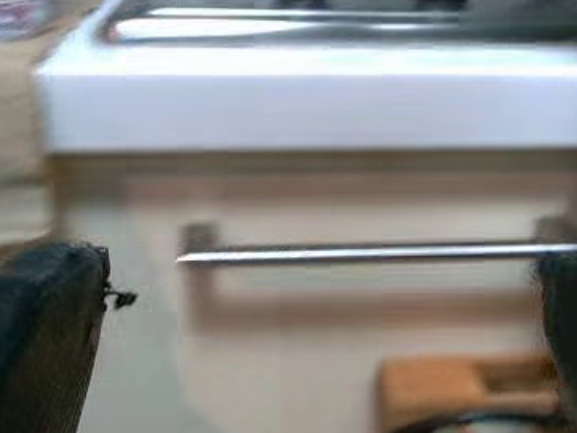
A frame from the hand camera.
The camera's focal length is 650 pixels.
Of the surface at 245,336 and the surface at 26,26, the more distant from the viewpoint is the surface at 245,336.
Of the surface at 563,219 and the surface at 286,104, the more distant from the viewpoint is the surface at 563,219.
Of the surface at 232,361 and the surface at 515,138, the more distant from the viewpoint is the surface at 232,361.
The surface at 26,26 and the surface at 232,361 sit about 8.0 inches from each other.
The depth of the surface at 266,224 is 12.5 inches.
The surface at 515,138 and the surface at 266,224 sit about 4.9 inches from each other.
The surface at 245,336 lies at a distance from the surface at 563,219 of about 7.0 inches.
